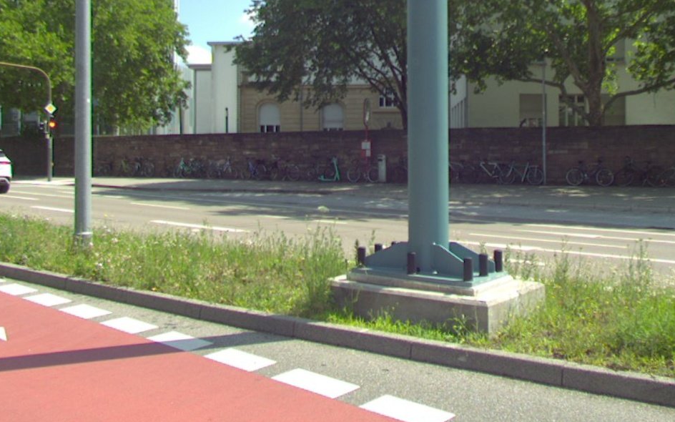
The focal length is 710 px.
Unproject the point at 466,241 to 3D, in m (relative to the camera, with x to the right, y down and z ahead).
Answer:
(2.27, 0.50, 12.65)

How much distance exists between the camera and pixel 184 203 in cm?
2392

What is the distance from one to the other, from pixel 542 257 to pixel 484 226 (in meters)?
5.91

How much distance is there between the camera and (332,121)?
51.5 m

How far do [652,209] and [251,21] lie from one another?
65.6 ft

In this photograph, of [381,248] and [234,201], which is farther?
[234,201]

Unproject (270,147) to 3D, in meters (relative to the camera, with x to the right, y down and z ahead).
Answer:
(-3.22, -2.97, 34.15)

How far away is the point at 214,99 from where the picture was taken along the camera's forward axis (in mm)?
76800

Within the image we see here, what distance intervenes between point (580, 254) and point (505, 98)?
1062 inches

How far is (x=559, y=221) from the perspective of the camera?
17.8 m

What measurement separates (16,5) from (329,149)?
27.2 m

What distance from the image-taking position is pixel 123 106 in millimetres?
50221

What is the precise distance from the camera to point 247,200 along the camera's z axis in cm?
2603

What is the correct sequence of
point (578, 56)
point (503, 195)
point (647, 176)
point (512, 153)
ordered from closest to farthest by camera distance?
1. point (503, 195)
2. point (647, 176)
3. point (512, 153)
4. point (578, 56)

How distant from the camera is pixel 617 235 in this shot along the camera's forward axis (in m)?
14.1

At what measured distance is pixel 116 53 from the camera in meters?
41.8

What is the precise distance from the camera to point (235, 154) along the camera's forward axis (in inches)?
1388

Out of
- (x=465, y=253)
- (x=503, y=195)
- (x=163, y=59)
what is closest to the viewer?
(x=465, y=253)

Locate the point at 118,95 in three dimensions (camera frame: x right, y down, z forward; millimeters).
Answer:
(-15608, -8001, 50316)

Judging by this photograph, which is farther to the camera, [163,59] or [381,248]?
[163,59]

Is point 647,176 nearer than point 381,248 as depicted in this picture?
No

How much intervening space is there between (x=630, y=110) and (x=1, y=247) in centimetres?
3396

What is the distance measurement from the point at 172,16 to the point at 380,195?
87.2 ft
